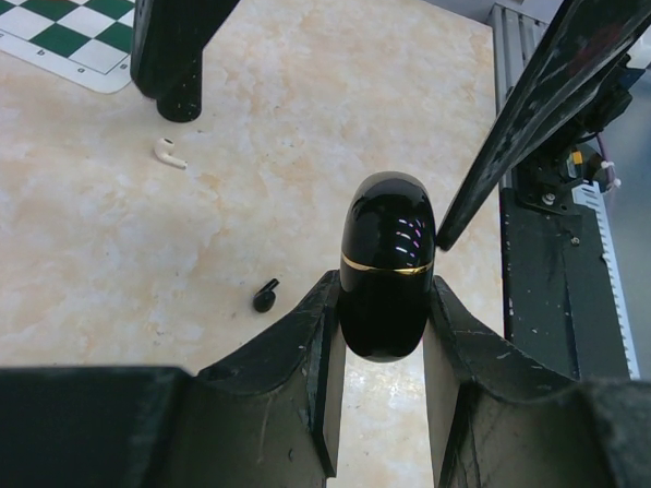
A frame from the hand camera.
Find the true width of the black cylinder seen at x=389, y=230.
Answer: 2.1 centimeters
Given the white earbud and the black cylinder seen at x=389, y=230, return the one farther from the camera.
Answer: The white earbud
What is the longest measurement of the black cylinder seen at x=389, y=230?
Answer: 4.8 centimeters
